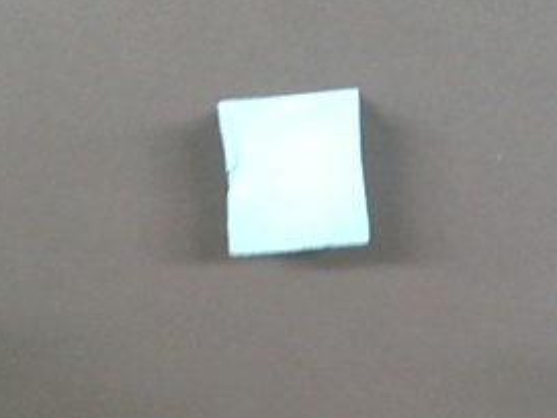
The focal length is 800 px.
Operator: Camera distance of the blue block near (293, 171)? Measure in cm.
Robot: 34.4 centimeters
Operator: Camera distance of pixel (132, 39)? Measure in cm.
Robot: 37.3 centimeters
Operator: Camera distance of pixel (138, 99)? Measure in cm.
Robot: 37.7 centimeters
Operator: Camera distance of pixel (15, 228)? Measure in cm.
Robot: 38.6 centimeters
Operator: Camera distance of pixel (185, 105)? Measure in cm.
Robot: 37.7 centimeters
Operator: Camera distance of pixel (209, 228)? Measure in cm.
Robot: 38.4 centimeters
